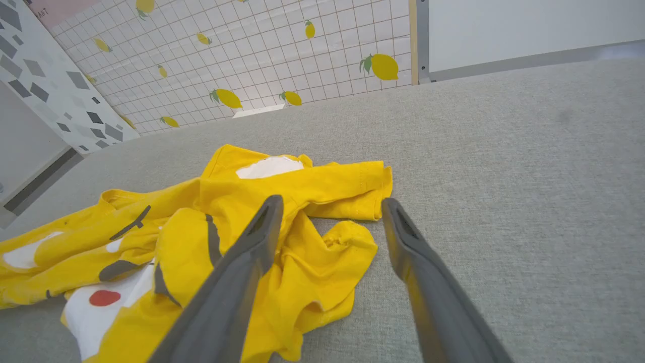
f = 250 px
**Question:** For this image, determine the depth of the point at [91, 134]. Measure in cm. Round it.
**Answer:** 123 cm

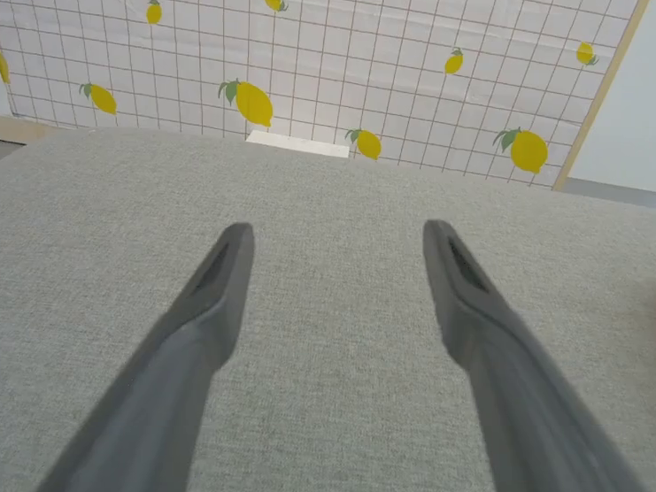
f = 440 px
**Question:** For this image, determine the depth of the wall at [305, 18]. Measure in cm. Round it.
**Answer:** 78 cm

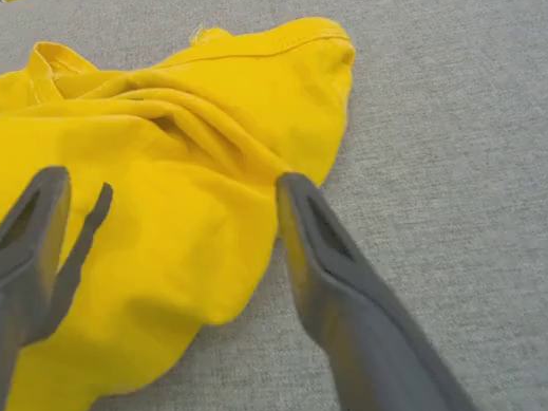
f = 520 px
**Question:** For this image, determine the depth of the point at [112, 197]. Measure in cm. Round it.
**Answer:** 14 cm

